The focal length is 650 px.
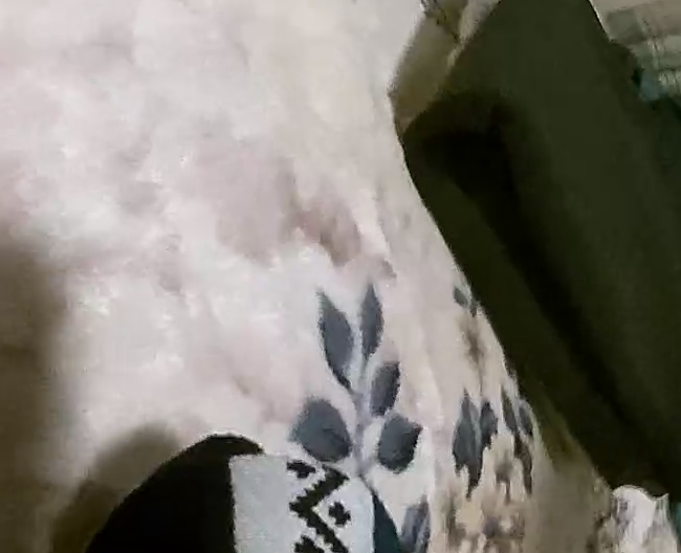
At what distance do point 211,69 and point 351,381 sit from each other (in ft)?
0.321

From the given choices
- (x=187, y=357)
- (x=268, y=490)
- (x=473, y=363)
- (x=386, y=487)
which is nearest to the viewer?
(x=268, y=490)

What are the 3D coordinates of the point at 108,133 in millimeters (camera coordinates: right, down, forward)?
(-48, -33, 132)

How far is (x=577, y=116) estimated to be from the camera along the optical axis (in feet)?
0.951

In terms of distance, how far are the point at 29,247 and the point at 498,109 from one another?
0.609ft

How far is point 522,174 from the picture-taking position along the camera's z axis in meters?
0.247

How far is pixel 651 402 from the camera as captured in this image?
1.015ft

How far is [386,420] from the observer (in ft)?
0.658

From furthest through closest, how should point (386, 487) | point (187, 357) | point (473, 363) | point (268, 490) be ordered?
point (473, 363) > point (386, 487) > point (187, 357) > point (268, 490)

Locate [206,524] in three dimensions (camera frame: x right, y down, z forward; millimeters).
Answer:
(-19, 36, 88)

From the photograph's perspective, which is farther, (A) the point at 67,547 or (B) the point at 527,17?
(B) the point at 527,17

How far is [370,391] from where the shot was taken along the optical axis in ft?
0.645

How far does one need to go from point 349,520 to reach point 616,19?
148.1 cm

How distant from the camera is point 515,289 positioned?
0.946 feet

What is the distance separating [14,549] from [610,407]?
0.296 metres

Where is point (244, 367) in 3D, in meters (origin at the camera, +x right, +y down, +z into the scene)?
(-0.023, 0.021, 0.151)

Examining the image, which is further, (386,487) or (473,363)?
(473,363)

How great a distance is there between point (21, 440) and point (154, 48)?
10.2 centimetres

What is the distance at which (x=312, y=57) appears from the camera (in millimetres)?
217

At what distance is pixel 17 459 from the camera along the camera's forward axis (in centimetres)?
9.6

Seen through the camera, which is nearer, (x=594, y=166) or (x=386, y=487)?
(x=386, y=487)

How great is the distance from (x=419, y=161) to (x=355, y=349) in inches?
4.10

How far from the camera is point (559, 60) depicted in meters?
0.295
